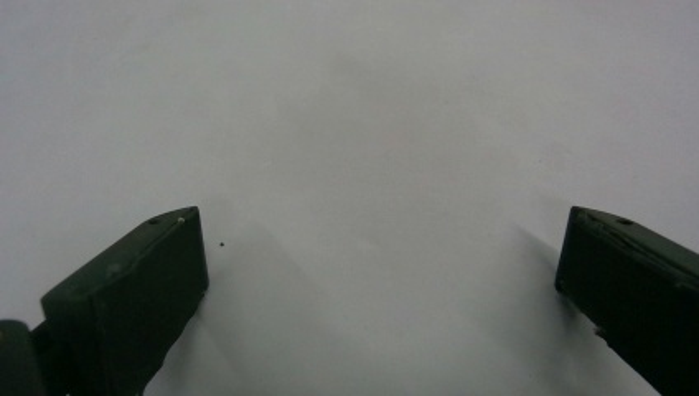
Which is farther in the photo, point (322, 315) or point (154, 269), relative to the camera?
point (322, 315)

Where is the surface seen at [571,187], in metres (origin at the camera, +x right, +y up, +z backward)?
(0.068, 0.003, -0.108)

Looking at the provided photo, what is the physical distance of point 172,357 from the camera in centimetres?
8.9

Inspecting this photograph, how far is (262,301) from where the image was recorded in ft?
0.311

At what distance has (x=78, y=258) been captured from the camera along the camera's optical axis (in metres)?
0.100

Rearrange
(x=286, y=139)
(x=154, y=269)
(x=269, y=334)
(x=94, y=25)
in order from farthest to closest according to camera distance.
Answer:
(x=94, y=25), (x=286, y=139), (x=269, y=334), (x=154, y=269)

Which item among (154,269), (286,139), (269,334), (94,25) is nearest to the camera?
(154,269)

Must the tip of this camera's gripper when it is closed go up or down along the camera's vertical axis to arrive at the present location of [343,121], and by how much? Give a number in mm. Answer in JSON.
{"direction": "up", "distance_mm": 32}

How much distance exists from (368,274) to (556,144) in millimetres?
74

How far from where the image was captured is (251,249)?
0.101 meters

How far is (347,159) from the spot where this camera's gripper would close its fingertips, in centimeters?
2.1

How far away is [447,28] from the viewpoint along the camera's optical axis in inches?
5.41

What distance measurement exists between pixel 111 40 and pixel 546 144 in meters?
0.163

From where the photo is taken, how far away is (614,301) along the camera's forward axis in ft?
0.225

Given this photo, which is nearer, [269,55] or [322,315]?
[322,315]

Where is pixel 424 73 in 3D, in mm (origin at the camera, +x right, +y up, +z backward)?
(27, 44, -128)

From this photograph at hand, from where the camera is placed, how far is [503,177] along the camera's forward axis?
11.0 cm

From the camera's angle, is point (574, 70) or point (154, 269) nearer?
point (154, 269)

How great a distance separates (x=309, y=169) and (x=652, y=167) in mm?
107

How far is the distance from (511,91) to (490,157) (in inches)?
1.16

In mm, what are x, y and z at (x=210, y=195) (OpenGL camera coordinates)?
(-42, 1, -108)

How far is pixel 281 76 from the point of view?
5.04 inches

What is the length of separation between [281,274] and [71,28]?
0.435 ft

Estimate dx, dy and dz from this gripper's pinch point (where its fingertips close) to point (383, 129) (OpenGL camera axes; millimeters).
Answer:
(3, 29, -6)

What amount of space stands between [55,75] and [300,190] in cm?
10.4

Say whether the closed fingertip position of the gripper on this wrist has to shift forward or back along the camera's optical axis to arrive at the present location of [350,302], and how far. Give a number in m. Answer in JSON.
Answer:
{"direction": "back", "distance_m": 0.018}

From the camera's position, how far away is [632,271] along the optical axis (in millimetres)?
64
